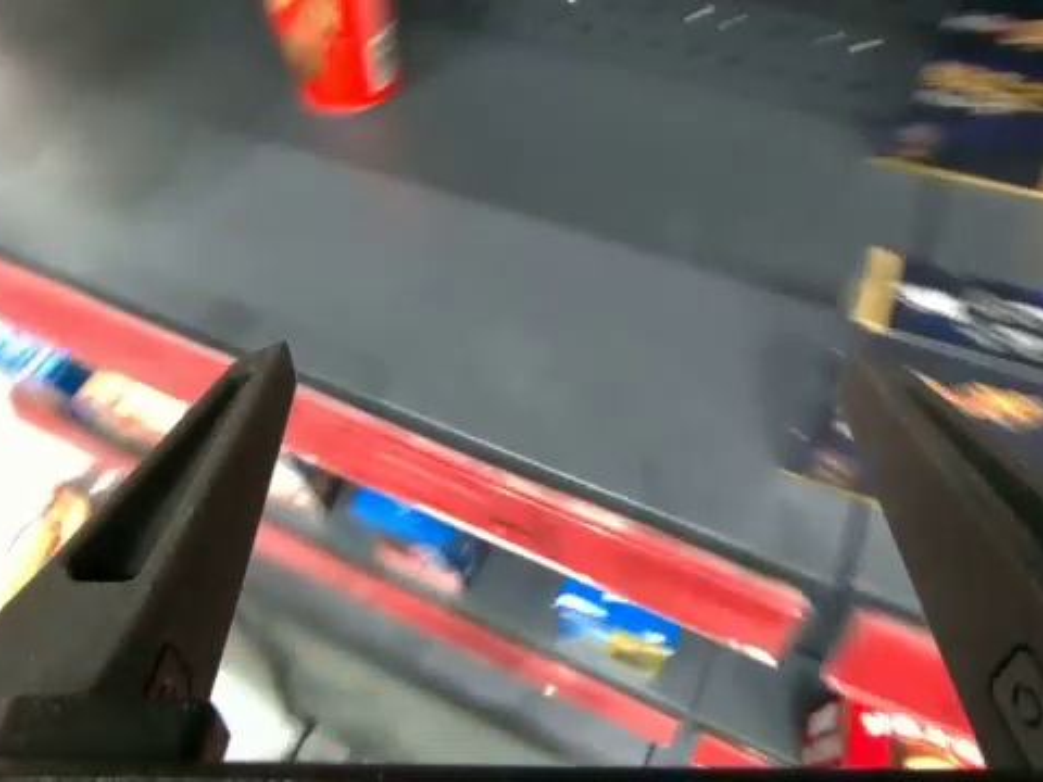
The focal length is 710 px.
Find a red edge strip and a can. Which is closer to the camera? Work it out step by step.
Red edge strip: pixel (724, 600), depth ≈ 29.4 cm
Can: pixel (337, 35), depth ≈ 41.2 cm
Compare the depths: 29.4 < 41.2
Closer to the camera: red edge strip
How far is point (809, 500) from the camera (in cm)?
29.9
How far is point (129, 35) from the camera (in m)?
0.50
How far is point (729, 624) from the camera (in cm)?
29.9
